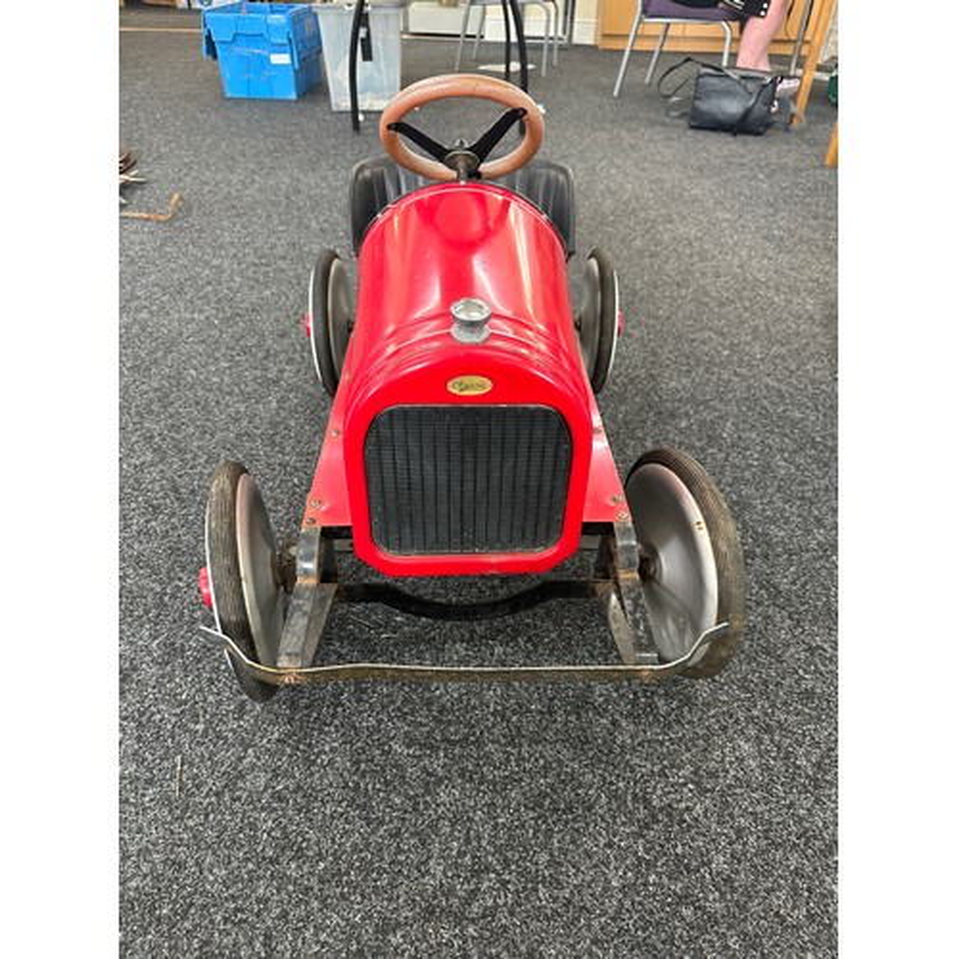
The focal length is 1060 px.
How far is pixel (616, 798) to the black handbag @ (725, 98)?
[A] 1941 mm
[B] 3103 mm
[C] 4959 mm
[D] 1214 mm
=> A
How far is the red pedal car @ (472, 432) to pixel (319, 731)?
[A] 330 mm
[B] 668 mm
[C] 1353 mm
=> A
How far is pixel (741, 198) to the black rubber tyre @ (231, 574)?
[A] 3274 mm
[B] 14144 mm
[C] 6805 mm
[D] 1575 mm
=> D
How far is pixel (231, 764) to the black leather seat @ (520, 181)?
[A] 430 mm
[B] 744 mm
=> B
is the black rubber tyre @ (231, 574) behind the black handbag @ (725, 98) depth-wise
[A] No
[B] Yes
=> A
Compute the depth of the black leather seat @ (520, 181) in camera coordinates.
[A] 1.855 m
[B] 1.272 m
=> B
